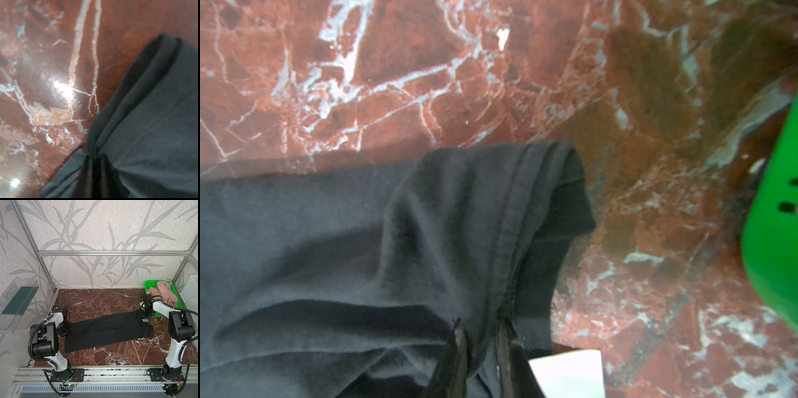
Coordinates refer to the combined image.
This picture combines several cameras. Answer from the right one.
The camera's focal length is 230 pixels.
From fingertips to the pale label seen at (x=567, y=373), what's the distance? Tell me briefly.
I'd put it at 54mm.

